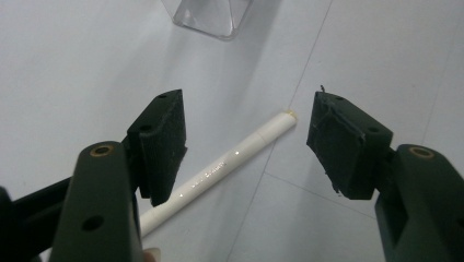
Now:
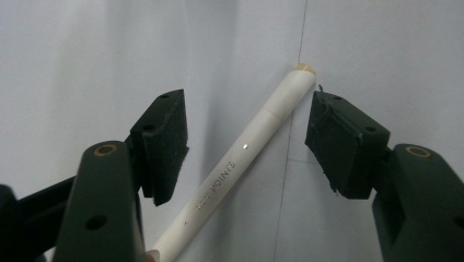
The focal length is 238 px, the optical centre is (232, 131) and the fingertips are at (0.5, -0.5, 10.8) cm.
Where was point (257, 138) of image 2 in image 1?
[246, 150]
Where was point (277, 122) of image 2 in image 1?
[263, 143]
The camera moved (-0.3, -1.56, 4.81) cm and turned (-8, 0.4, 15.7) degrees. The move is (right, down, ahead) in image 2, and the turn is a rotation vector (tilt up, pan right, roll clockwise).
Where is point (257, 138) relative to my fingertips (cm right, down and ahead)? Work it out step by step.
Same point in image 1: (246, 150)
Lens distortion: small
Without the rotation = (246, 150) rotated by (8, -0.4, -15.7) degrees = (244, 113)
Disparity in y = 113 − 138 = -25 px
Pixels from centre = 113 − 131 = -18 px
Depth = (focal length × move down − pixels from centre × move ahead) ÷ disparity = (238 × (-1.56) − (-18) × 4.81) ÷ (-25) = (-371.28 − (-86.58)) ÷ (-25) = -284.7 ÷ (-25) = 11.4 cm
Right of the camera = (x − centre x) × depth ÷ focal length = (257 − 232) × 11.4 ÷ 238 = 1.2 cm
Down from the camera = (y − centre y) × depth ÷ focal length = (138 − 131) × 11.4 ÷ 238 = 0.3 cm
From the fingertips = (right, down, depth) − fingertips = (1.2, 0.3, 11.4) − (0.5, -0.5, 10.8) = (0.7, 0.8, 0.6) cm
Would the fingertips close on that exact spot? yes
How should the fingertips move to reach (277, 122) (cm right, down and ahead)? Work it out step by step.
Same point in image 1: (263, 143)
Lens distortion: small
Without the rotation = (263, 143) rotated by (8, -0.4, -15.7) degrees = (259, 101)
Disparity in y = 101 − 122 = -21 px
Pixels from centre = 101 − 131 = -30 px
Depth = (focal length × move down − pixels from centre × move ahead) ÷ disparity = (238 × (-1.56) − (-30) × 4.81) ÷ (-21) = (-371.28 − (-144.3)) ÷ (-21) = -226.98 ÷ (-21) = 10.8 cm
Right of the camera = (x − centre x) × depth ÷ focal length = (277 − 232) × 10.8 ÷ 238 = 2.0 cm
Down from the camera = (y − centre y) × depth ÷ focal length = (122 − 131) × 10.8 ÷ 238 = -0.4 cm
From the fingertips = (right, down, depth) − fingertips = (2.0, -0.4, 10.8) − (0.5, -0.5, 10.8) = (1.5, 0.1, 0.0) cm
Would the fingertips close on that exact spot? yes
